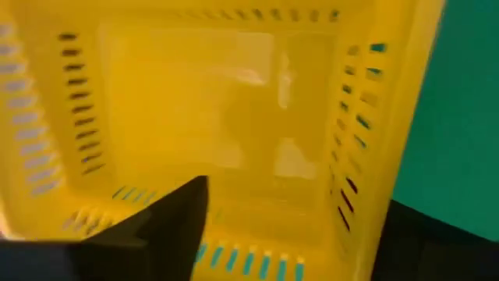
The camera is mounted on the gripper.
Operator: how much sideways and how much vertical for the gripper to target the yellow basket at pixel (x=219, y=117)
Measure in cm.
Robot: 2.8cm left and 2.1cm up should do it.
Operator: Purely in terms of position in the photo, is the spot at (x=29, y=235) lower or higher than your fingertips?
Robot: The spot at (x=29, y=235) is lower in the photo.
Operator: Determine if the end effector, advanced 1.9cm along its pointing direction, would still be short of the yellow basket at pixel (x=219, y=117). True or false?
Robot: True.
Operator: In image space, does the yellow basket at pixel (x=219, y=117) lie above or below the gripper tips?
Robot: The yellow basket at pixel (x=219, y=117) appears above the gripper tips in the image.
